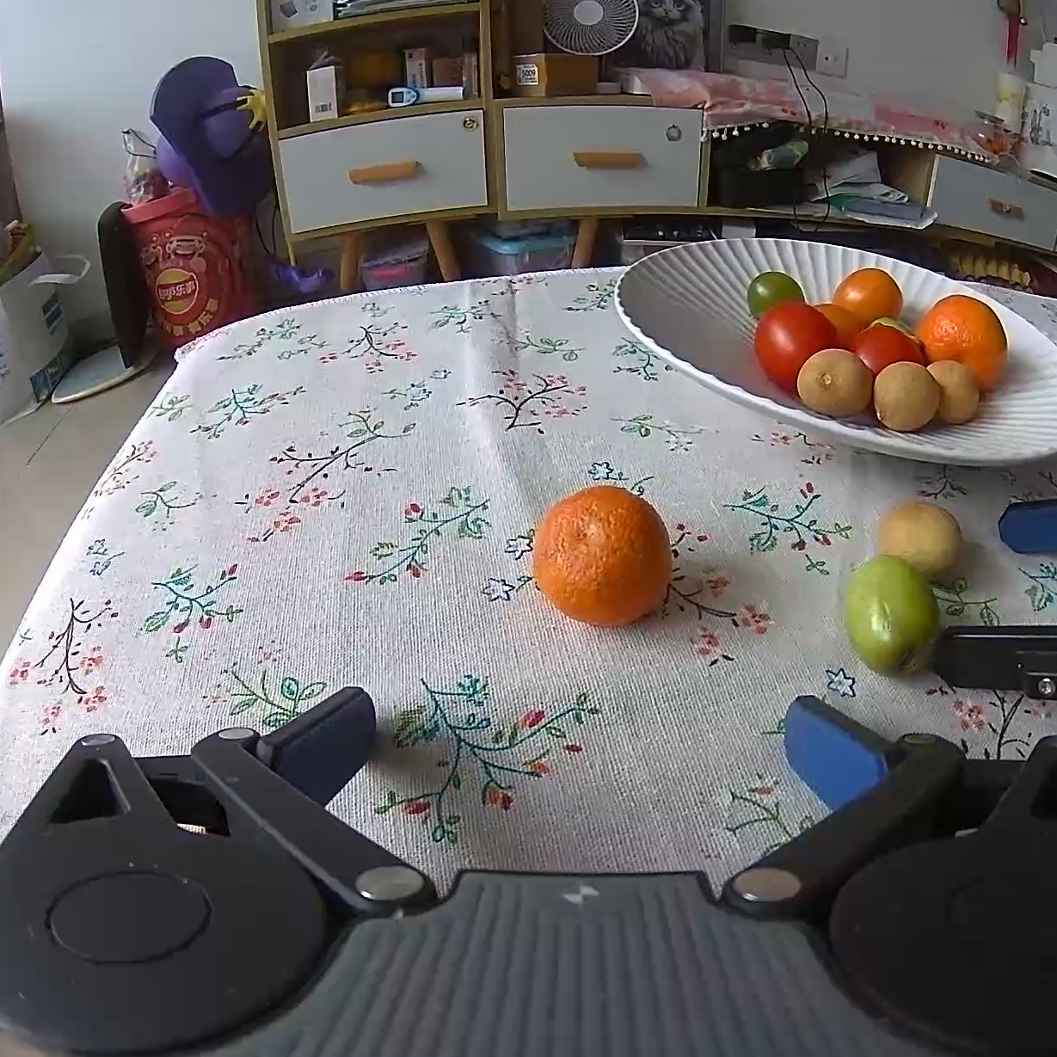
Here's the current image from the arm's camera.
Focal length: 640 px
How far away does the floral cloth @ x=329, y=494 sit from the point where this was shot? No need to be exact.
0.22 metres.
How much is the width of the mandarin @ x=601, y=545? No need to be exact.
0.03 metres.
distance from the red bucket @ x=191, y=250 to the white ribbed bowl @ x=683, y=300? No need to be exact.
1.12 metres.
